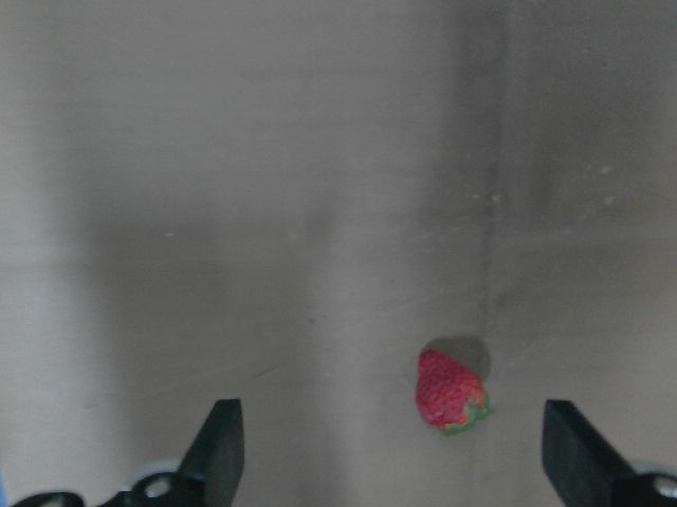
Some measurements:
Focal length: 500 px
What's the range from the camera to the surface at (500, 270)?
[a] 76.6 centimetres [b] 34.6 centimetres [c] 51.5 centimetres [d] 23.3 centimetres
d

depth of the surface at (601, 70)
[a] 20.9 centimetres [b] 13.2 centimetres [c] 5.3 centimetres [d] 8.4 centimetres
a

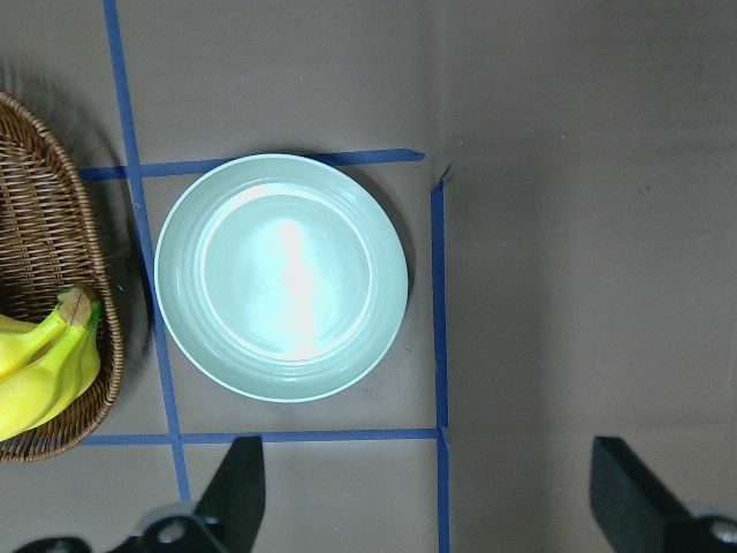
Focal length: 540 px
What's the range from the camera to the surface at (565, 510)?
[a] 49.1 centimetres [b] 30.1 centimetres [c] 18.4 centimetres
a

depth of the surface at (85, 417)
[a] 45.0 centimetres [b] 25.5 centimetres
a

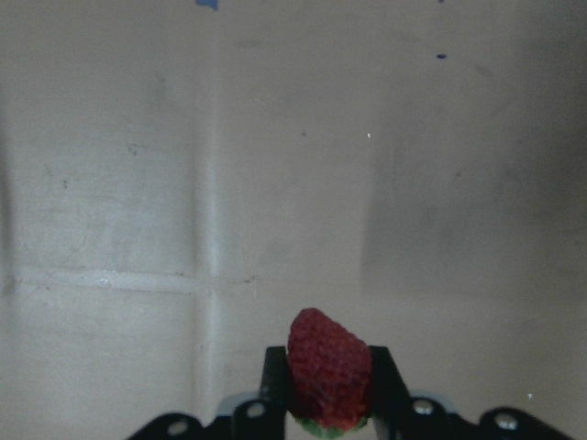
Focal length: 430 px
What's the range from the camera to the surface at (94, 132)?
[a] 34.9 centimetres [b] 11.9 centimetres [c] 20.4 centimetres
c

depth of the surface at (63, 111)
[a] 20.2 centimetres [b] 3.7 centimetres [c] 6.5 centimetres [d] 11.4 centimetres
a

